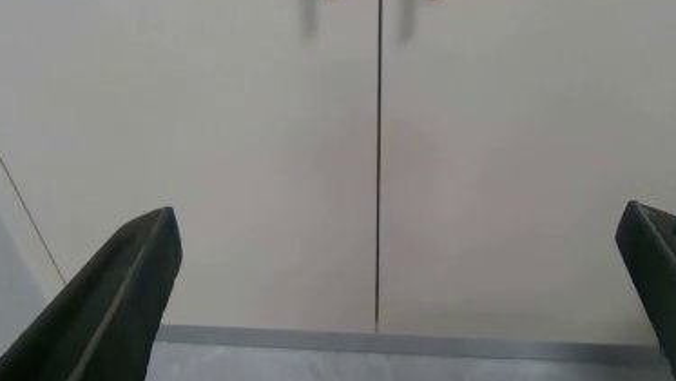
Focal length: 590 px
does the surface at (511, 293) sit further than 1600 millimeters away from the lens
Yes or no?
No
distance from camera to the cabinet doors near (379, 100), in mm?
Somewhere near 557 millimeters.
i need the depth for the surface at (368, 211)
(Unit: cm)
Looks like 64.1 centimeters.
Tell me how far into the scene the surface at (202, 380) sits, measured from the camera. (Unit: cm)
I'd estimate 84.9 centimeters.
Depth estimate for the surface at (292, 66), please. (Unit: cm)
Approximately 54.0 centimeters.
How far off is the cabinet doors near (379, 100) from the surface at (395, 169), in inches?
They're about 3.1 inches apart.
